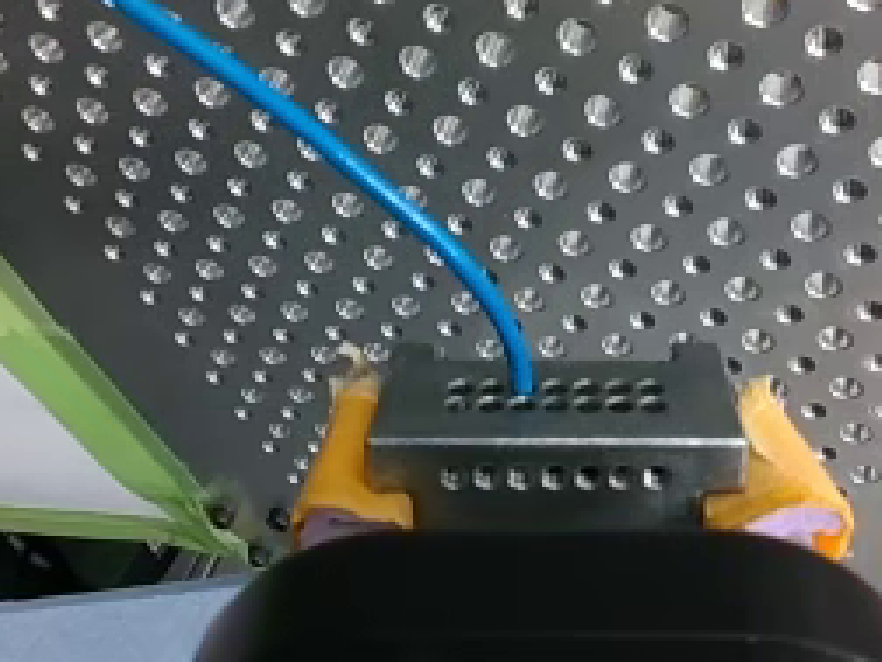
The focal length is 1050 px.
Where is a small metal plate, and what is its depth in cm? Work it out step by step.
Location: (596, 457)
Opposite edges: (372, 437), (743, 437)
Size in the image = 743 - 372 = 371 px
Real size ~ 3.9 cm
Distance from the camera = focal length * real size / size in the image = 1050 * 3.9 / 371 = 11.0 cm
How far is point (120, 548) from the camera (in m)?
1.003
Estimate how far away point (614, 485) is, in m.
0.112
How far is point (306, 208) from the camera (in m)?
0.292
